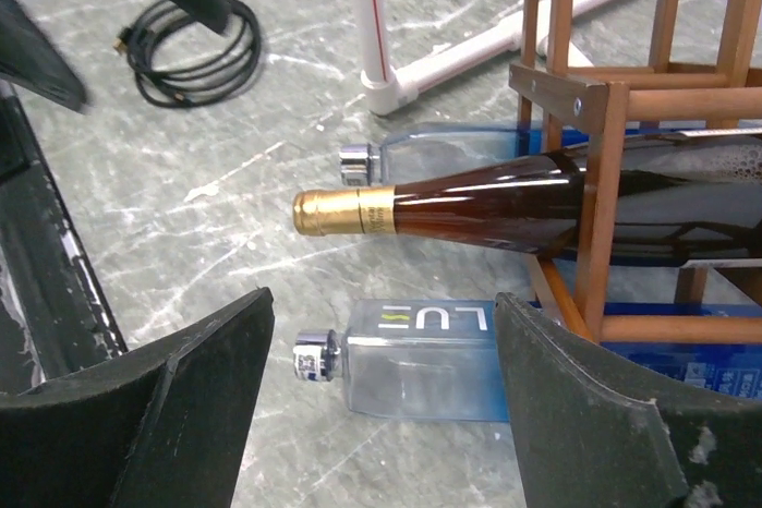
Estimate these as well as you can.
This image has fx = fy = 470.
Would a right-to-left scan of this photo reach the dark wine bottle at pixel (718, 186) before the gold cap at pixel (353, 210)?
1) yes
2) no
1)
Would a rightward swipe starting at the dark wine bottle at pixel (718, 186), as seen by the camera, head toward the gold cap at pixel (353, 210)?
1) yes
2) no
2)
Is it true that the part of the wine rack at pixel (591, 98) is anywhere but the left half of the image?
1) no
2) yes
2)
